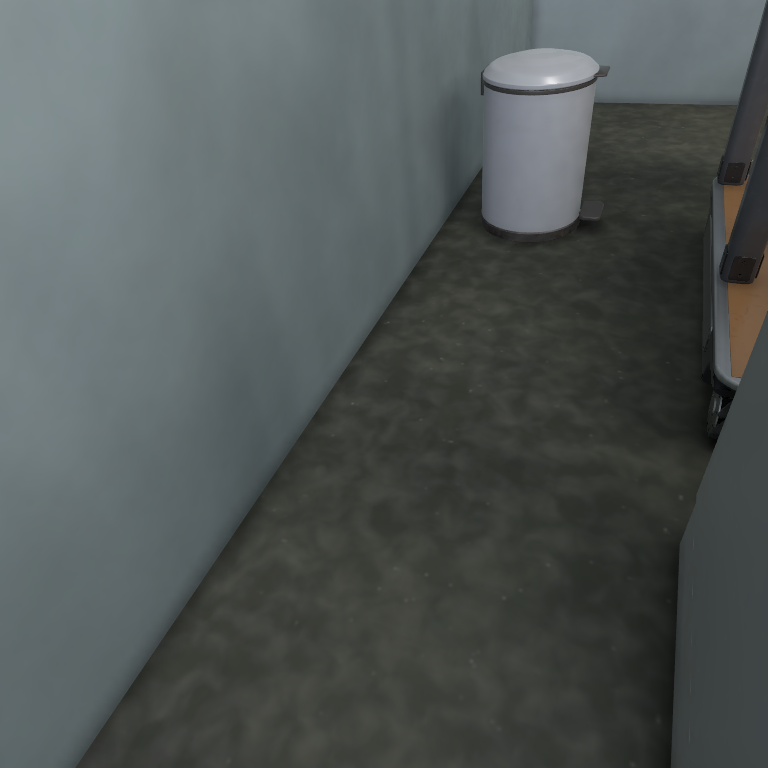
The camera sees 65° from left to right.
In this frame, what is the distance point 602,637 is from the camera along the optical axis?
2.362ft

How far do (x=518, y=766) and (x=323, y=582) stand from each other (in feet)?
1.039

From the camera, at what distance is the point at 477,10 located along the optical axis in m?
1.528

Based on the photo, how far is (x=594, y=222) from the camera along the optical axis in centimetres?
151.6

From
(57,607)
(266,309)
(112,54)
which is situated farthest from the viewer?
(266,309)

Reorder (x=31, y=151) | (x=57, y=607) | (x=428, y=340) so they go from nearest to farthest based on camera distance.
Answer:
(x=31, y=151) → (x=57, y=607) → (x=428, y=340)

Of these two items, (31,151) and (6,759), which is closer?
(31,151)

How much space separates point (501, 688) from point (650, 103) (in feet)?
7.118

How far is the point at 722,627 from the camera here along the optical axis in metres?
0.522

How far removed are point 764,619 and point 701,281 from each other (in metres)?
1.020

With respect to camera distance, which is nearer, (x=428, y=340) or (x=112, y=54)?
(x=112, y=54)

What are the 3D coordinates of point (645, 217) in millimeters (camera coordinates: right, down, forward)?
(659, -419, 1512)

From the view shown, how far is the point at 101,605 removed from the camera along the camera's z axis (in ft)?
2.151

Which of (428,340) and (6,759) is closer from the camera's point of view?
(6,759)

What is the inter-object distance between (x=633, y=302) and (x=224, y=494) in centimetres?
89.8

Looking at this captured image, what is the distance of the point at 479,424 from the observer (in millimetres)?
1010

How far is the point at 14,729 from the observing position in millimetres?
576

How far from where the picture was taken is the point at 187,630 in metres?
0.775

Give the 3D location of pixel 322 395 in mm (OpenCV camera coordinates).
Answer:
(-111, 21, 1082)

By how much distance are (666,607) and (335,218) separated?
0.749 metres

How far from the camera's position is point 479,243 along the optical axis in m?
1.487

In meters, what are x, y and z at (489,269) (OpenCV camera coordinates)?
(0.244, -0.265, 1.388)

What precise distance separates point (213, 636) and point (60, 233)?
20.36 inches
